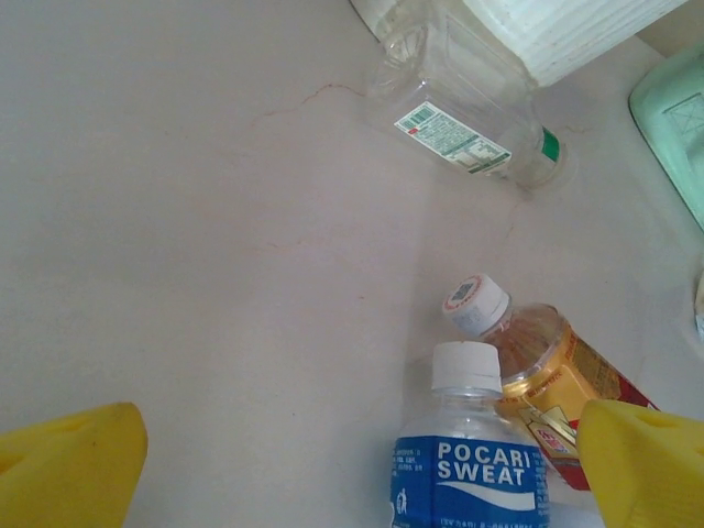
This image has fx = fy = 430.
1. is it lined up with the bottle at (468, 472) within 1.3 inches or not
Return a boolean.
False
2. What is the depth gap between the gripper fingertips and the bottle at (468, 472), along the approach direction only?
1.6 inches.
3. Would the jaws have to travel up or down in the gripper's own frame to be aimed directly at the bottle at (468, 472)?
Down.
